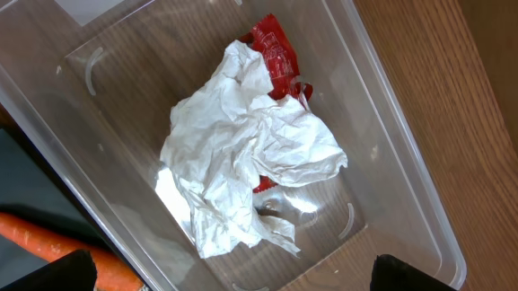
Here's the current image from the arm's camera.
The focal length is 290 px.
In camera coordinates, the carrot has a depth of 22.8 centimeters.
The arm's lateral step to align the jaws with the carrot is 14.8 centimeters left.
